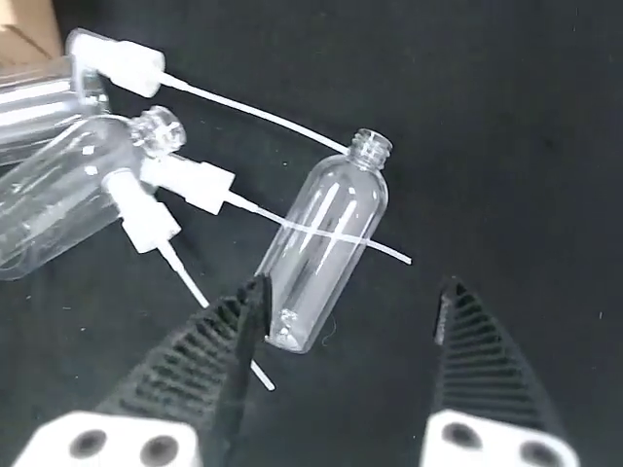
(1) I need to know which of the spot at column 213, row 359 and the spot at column 557, row 254 is farther from the camera.
Solution: The spot at column 557, row 254
(2) Which has the lower depth value, the spot at column 502, row 416 or the spot at column 470, row 78?
Solution: The spot at column 502, row 416
(3) distance from camera to the spot at column 410, row 86?
Solution: 23.8 centimetres
(4) how far is it the spot at column 49, row 66 to the spot at column 557, row 254
Solution: 27.6 centimetres
(5) Say the depth of the spot at column 526, row 112.
Solution: 24.2 centimetres
(6) If I'm looking through this camera, how far away is the spot at column 49, row 66?
Solution: 20.6 centimetres
